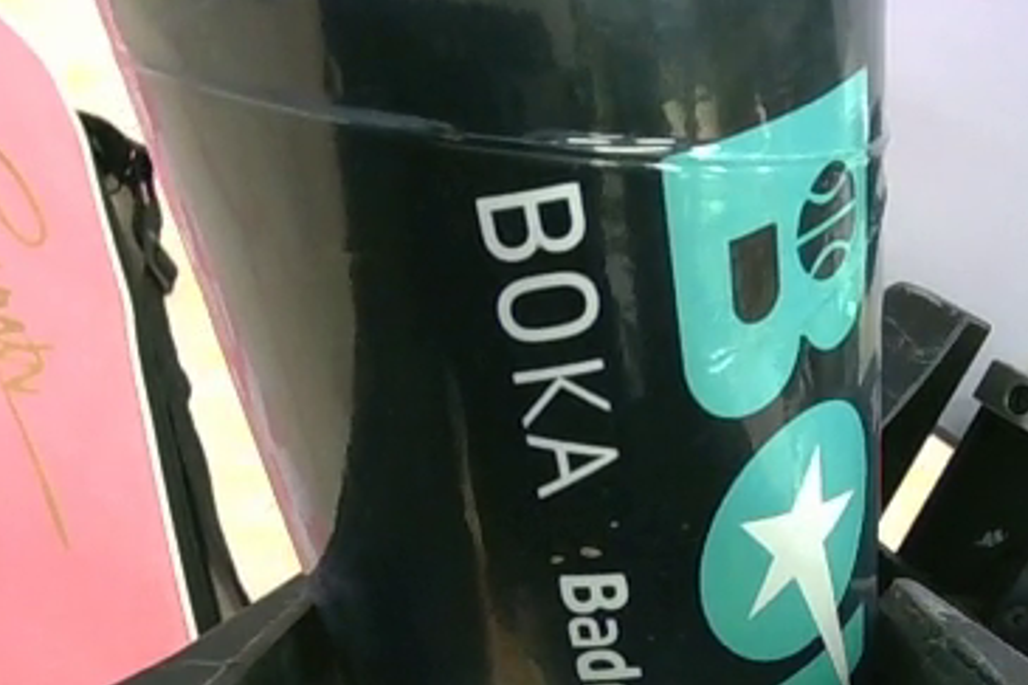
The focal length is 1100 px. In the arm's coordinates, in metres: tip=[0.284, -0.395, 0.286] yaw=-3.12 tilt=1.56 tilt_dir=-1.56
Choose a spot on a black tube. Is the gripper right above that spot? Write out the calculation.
Black tube: pixel (502, 69)
Where the gripper would land: (607, 608)
Gap right in the picture: about -0.044 m
Gap up in the picture: about -0.012 m (measured parallel to the ground, though from here the point appears above the landing spot)
Picture right, in the arm's axes = (cos(yaw), sin(yaw)) = (cos(-3.12), sin(-3.12)) = (-1.000, -0.022)
Picture up, in the arm's axes = (-sin(yaw), cos(yaw)) = (0.022, -1.000)
Move = gap right * picture right + gap up * picture up = -0.044 * (-1.000, -0.022) + (-0.012) * (0.022, -1.000) = (0.044, 0.013) m
Goal = tip + move = (0.284, -0.395) + (0.044, 0.013) = (0.328, -0.382) m
Distance to move = sqrt(0.044^2 + 0.013^2) = 0.046 m
Lined up (within 0.02 m)? 0.046 >= 0.02, so no
